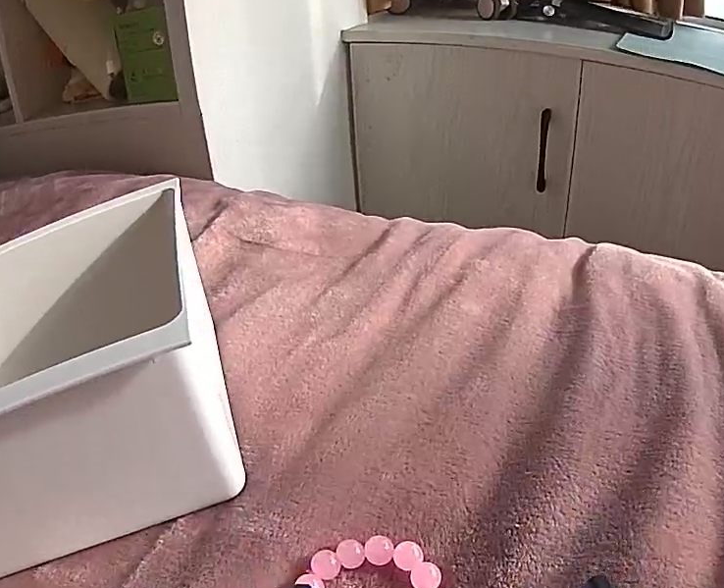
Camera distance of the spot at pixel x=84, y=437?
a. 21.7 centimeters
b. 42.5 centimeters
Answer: a
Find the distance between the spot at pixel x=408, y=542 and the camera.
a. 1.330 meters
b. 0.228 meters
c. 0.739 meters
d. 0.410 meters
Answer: b
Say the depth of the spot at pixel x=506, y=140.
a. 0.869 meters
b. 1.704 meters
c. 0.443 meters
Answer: a
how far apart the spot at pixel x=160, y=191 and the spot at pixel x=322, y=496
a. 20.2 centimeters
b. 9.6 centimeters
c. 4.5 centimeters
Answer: a
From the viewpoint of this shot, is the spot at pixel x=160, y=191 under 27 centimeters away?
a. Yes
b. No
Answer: b
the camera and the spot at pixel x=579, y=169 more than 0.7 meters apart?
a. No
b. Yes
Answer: b
